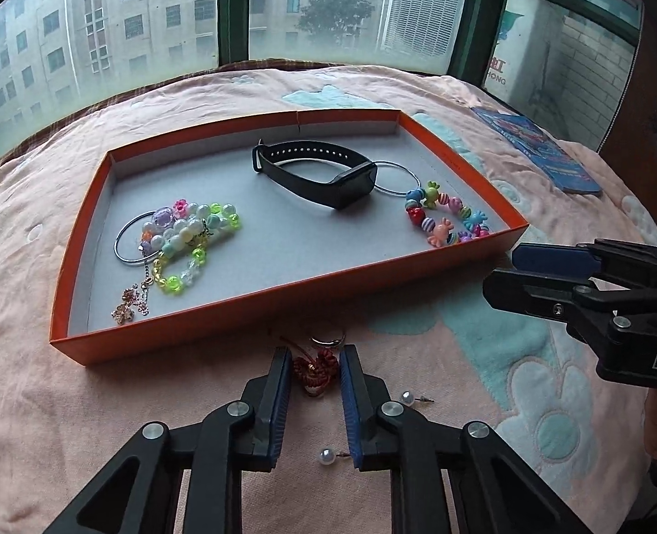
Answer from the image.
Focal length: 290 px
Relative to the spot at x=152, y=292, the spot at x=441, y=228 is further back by 4.0 cm.
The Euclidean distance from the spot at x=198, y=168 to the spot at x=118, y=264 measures 10.9 cm.
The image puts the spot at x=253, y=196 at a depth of 19.7 cm.
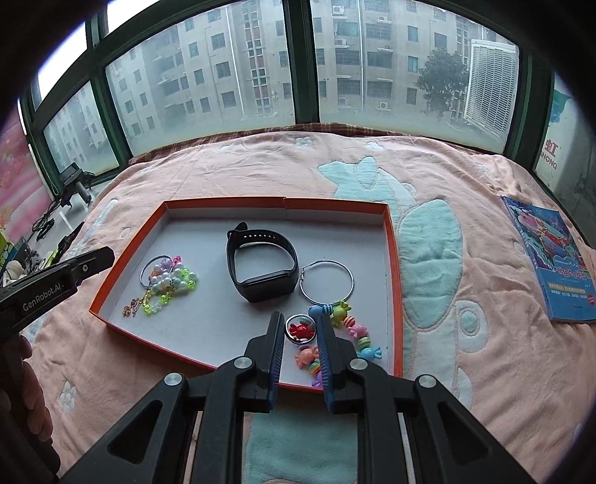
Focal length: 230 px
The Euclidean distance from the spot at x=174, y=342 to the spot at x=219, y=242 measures 12.6 cm.
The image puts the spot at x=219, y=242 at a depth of 25.5 cm.
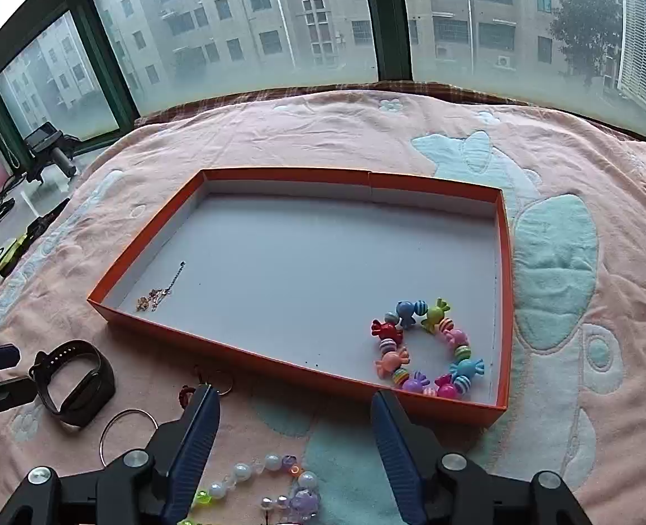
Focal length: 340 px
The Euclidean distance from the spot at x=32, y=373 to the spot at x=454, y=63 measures 68.8 cm.
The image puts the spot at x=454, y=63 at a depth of 47.9 cm.
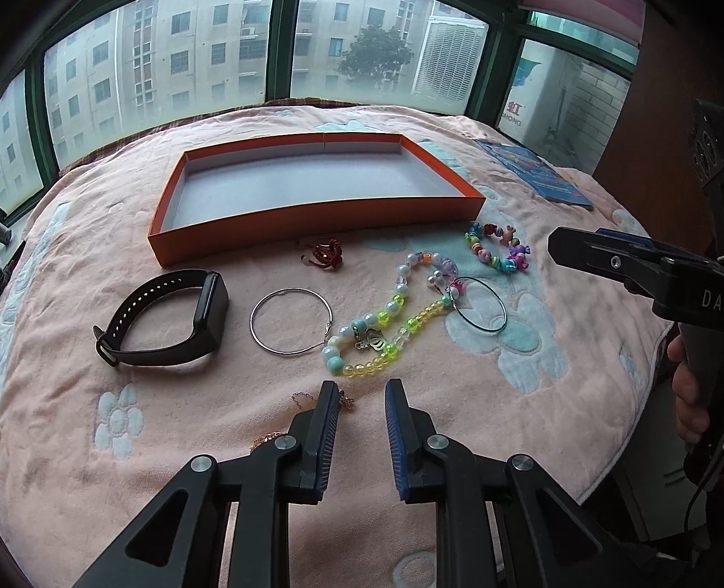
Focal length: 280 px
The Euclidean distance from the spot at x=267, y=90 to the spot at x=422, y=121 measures 35.8 cm.
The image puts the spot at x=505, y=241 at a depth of 25.2 cm.
